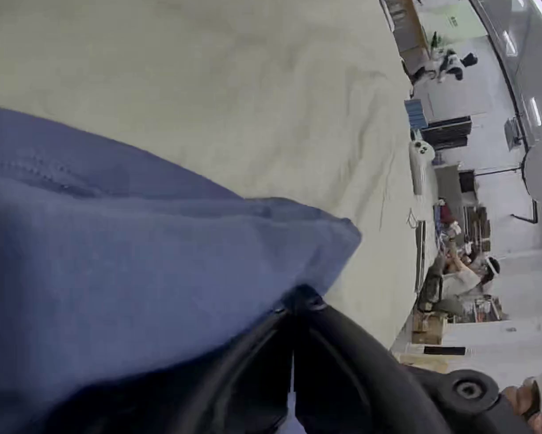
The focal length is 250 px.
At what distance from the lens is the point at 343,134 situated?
19.8 cm

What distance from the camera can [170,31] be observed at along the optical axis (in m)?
0.07

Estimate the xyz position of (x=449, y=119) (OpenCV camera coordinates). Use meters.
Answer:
(3.485, -1.778, 3.817)

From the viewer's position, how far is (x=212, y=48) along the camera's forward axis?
3.60 inches

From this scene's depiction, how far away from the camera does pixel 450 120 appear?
3797 mm

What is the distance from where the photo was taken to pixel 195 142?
0.09m

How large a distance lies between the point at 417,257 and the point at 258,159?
50.7 cm

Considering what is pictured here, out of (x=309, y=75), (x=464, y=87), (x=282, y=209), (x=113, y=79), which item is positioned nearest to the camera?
(x=113, y=79)

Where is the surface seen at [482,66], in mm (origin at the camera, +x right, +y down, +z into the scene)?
(4344, -2904, 3246)

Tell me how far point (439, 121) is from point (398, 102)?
483.9 cm

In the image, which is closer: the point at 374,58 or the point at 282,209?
the point at 282,209

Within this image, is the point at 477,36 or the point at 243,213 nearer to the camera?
the point at 243,213

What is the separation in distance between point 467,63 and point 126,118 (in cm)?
463.2

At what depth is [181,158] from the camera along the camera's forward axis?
85mm

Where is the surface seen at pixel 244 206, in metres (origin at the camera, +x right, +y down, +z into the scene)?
(-0.011, -0.004, 0.105)

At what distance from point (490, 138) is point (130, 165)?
6.04m

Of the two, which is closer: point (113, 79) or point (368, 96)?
point (113, 79)

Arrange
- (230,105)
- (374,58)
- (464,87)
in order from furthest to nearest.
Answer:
(464,87) > (374,58) > (230,105)

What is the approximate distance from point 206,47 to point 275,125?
0.179 feet

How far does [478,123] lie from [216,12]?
6.01m

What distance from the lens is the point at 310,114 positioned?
0.510 feet

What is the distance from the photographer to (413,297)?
0.46 m

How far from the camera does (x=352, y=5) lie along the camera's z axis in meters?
0.28
